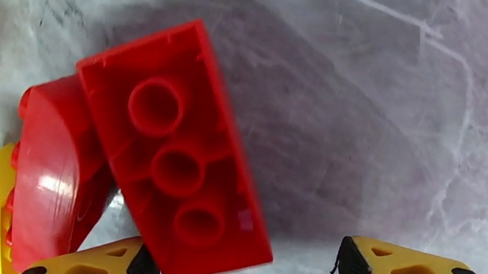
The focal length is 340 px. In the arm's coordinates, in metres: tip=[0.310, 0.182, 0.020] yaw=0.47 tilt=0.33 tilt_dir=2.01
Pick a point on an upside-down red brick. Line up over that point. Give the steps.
Upside-down red brick: at (174, 149)
Spot straight below the gripper: (253, 254)
Error right in the picture ≈ -0.019 m
Error up in the picture ≈ 0.036 m
Picture right, in the arm's axes = (cos(yaw), sin(yaw)) = (cos(0.47), sin(0.47)) = (0.892, 0.453)
Picture up, in the arm's axes = (-sin(yaw), cos(yaw)) = (-0.453, 0.892)
Move = error right · picture right + error up · picture up = -0.019 · (0.892, 0.453) + 0.036 · (-0.453, 0.892) = (-0.033, 0.024) m
New position = tip + move = (0.310, 0.182) + (-0.033, 0.024) = (0.277, 0.206) m
Distance to move = √((-0.033)² + 0.024²) = 0.041 m
Lined up to begin with (within 0.02 m)? 0.041 ≥ 0.02, so no
